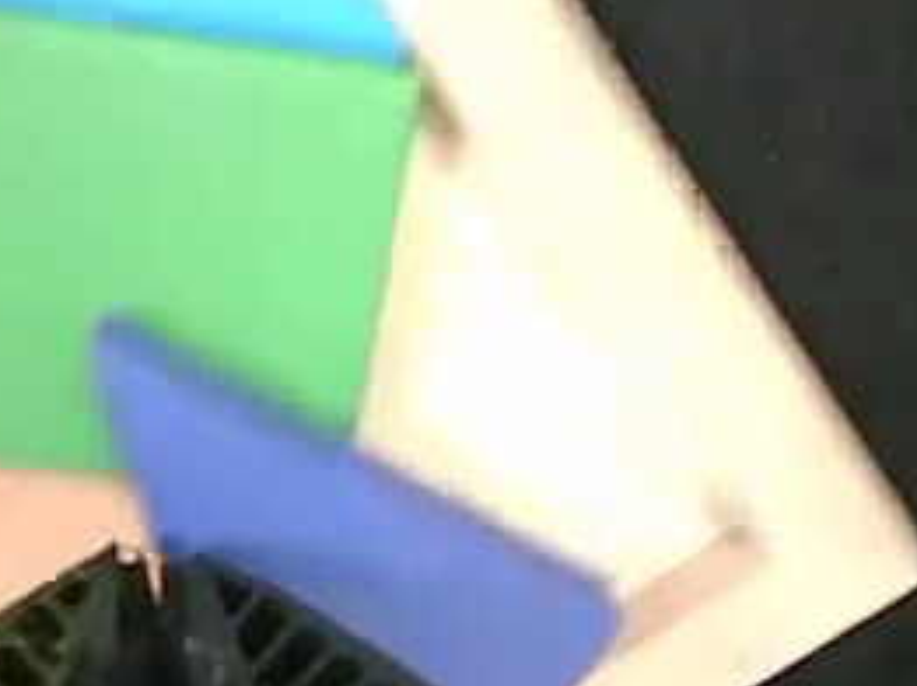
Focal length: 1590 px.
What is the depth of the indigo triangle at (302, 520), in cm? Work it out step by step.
Real size ≈ 4.9 cm
Edges: (105, 412), (586, 677)
Size in pixels = √((586 − 105)² + (677 − 412)²) = 549 px
Distance from the camera = focal length × real size ÷ size in pixels = 1590 × 4.9 ÷ 549 = 14.2 cm
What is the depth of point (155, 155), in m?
0.125
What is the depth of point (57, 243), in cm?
12.8
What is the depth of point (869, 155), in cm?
13.2
